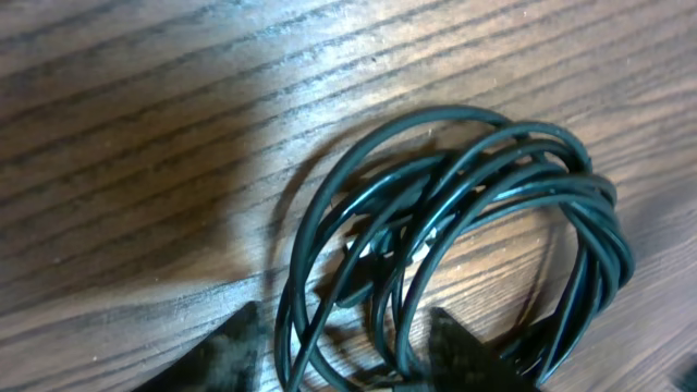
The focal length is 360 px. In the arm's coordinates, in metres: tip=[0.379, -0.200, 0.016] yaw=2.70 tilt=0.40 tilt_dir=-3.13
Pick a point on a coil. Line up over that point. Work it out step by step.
Coil: pixel (593, 207)
Spot straight below the gripper: (330, 295)
Gap right in the image ≈ 0.098 m
Gap up in the image ≈ 0.021 m
Image right, in the arm's axes = (cos(yaw), sin(yaw)) = (cos(2.70), sin(2.70)) = (-0.904, 0.427)
Image up, in the arm's axes = (-sin(yaw), cos(yaw)) = (-0.427, -0.904)
Move = gap right · image right + gap up · image up = 0.098 · (-0.904, 0.427) + 0.021 · (-0.427, -0.904) = (-0.098, 0.023) m
Goal = tip + move = (0.379, -0.200) + (-0.098, 0.023) = (0.281, -0.177) m
Distance to move = √((-0.098)² + 0.023²) = 0.101 m
Lined up before the move (within 0.02 m)? 0.101 ≥ 0.02, so no
